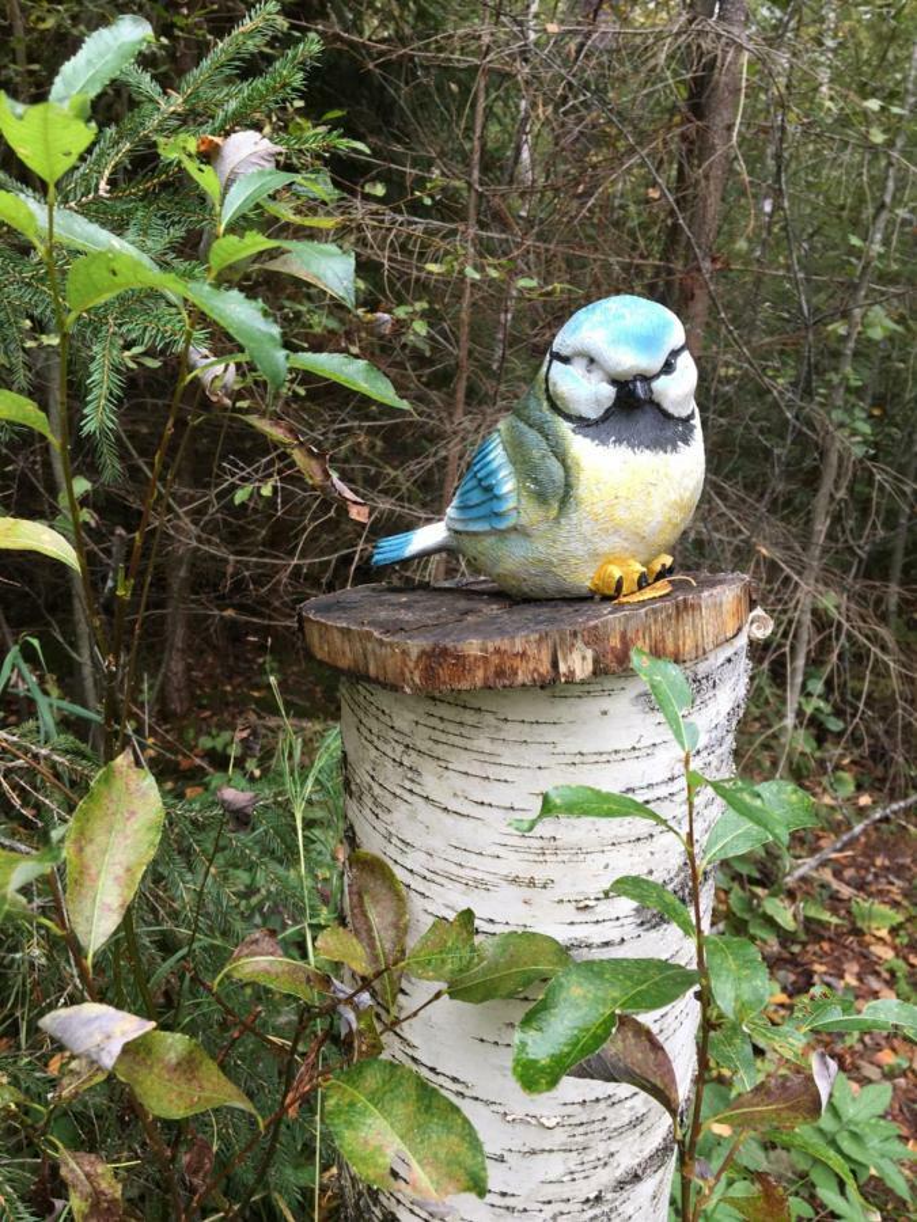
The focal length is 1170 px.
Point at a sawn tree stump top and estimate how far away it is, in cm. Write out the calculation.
Location: (511, 634)
Edges: (307, 642), (747, 618)
Span in pixels = √((747 − 307)² + (642 − 618)²) = 441 px
Actual span ≈ 24.3 cm
Distance from the camera = focal length × actual span / span in pixels = 1170 × 24.3 / 441 = 64.5 cm
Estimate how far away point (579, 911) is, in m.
0.645
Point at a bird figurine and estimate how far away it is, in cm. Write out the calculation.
Location: (582, 465)
Edges: (495, 581), (682, 326)
Span in pixels = √((682 − 495)² + (581 − 326)²) = 316 px
Actual span ≈ 19.8 cm
Distance from the camera = focal length × actual span / span in pixels = 1170 × 19.8 / 316 = 73.3 cm
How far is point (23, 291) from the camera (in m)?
0.647
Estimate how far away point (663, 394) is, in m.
0.735
